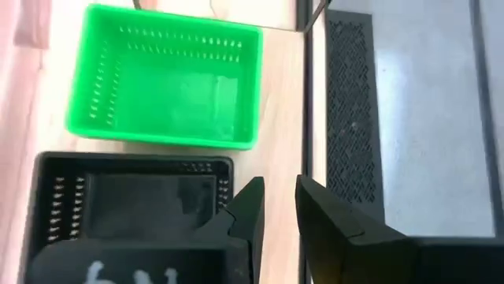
Fingertips to the green basket at pixel x=167, y=87, what's the distance, in inches? Tell me briefly. Answer: Looks like 8.0 in.
